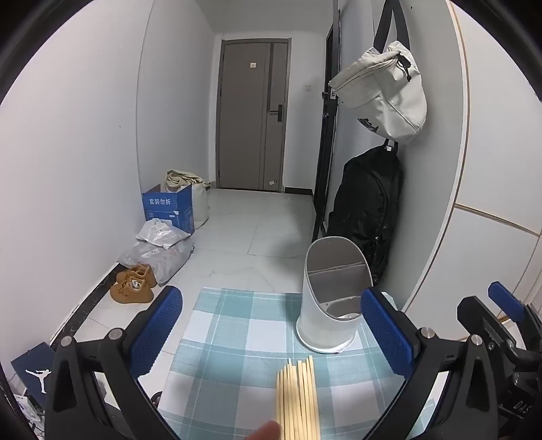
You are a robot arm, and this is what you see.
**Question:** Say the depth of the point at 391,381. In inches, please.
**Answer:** ~9.5 in

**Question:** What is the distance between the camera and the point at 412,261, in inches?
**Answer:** ~16.8 in

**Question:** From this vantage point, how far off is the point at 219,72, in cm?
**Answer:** ~191.0 cm

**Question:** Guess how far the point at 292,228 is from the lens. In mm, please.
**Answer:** ~1698 mm

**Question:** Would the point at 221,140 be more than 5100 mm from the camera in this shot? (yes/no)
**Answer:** no

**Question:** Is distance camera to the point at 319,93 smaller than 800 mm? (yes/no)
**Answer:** no

